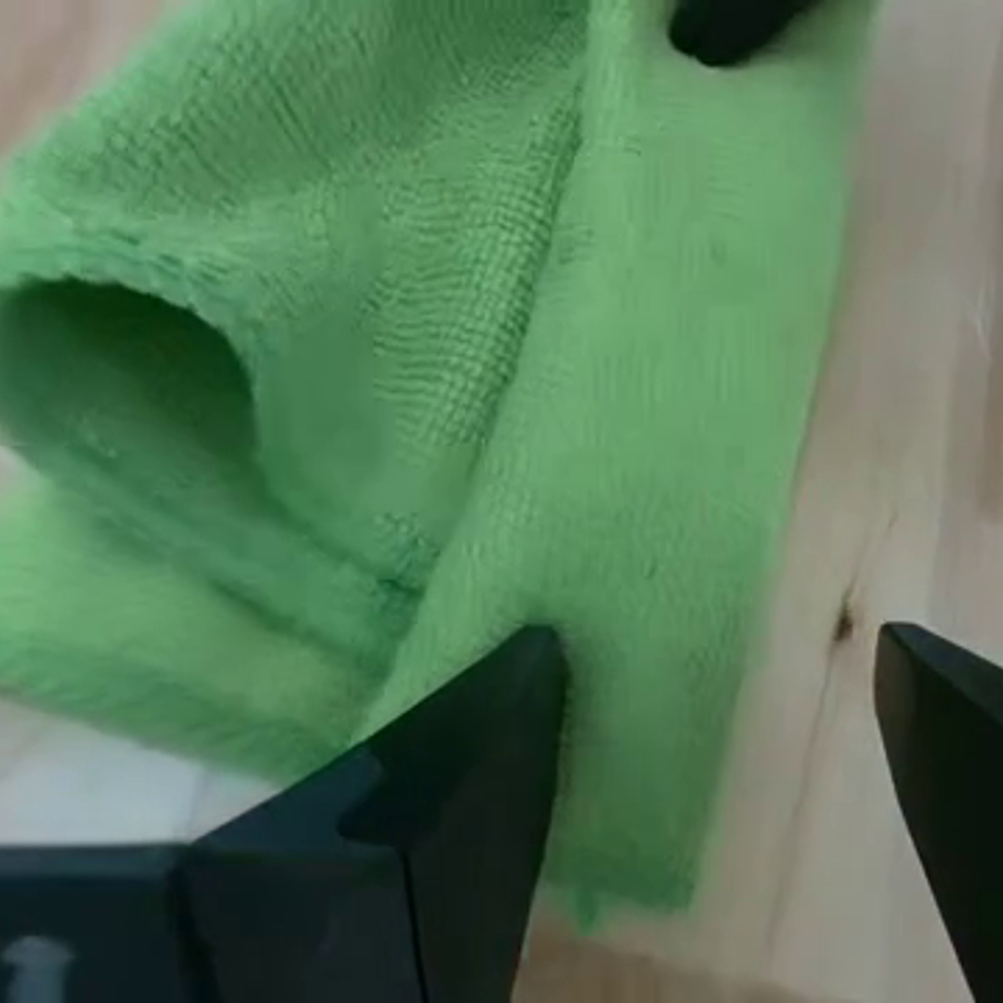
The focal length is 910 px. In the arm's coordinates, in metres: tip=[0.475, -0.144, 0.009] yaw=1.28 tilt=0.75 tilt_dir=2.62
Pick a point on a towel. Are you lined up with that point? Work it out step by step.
Towel: at (594, 642)
Going straight down, the gripper lands at: (708, 669)
Error right in the picture ≈ -0.015 m
Error up in the picture ≈ 0.002 m
Picture right, in the arm's axes = (cos(yaw), sin(yaw)) = (cos(1.28), sin(1.28)) = (0.287, 0.958)
Picture up, in the arm's axes = (-sin(yaw), cos(yaw)) = (-0.958, 0.287)
Move = error right * picture right + error up * picture up = -0.015 * (0.287, 0.958) + 0.002 * (-0.958, 0.287) = (-0.006, -0.014) m
Target = tip + move = (0.475, -0.144) + (-0.006, -0.014) = (0.469, -0.158) m
Distance to move = sqrt((-0.006)^2 + (-0.014)^2) = 0.015 m
Lined up (within 0.02 m)? 0.015 < 0.02, so yes
